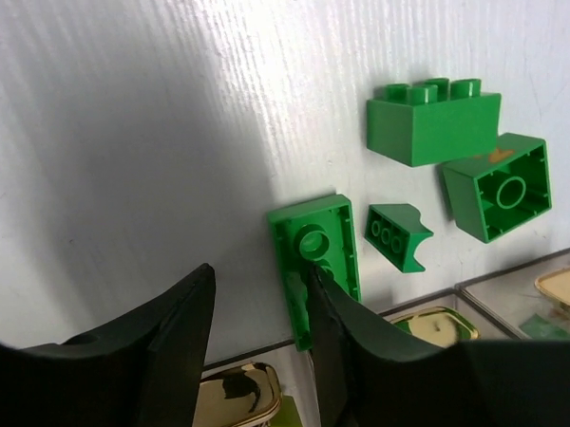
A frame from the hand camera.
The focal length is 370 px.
Which side of the green brick at (498,191), left or right in the image, would need padding to protect it from a sideways knock against the small dark green lego at (394,229)?

left

In the image, which direction should the small dark green lego at (394,229) be nudged to increase its distance from the green brick at (498,191), left or right?

left

